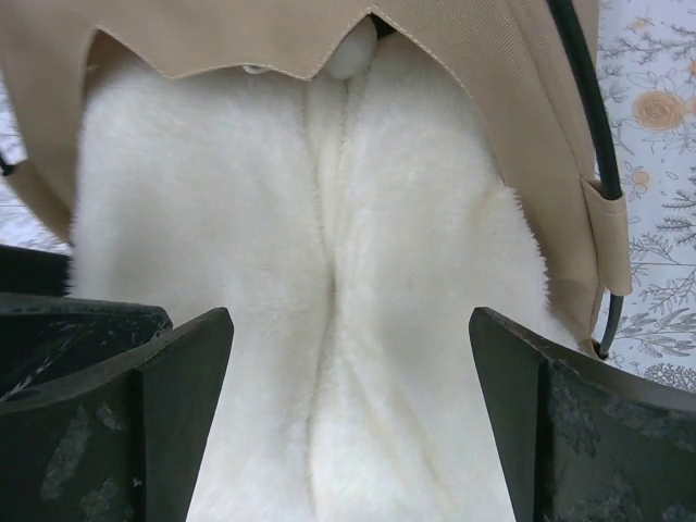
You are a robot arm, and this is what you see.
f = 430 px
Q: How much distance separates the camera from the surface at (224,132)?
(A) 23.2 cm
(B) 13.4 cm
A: (A) 23.2 cm
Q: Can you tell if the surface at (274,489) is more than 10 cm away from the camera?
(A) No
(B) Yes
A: (B) Yes
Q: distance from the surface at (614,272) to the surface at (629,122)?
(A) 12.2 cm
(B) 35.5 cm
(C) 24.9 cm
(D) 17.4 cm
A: (C) 24.9 cm
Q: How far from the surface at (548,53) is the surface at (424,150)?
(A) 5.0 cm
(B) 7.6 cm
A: (B) 7.6 cm
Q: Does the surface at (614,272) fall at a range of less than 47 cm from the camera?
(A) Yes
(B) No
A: (A) Yes
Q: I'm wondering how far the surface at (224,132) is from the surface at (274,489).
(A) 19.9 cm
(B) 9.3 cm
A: (A) 19.9 cm
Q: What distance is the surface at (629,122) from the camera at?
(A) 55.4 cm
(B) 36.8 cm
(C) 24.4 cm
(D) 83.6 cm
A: (B) 36.8 cm
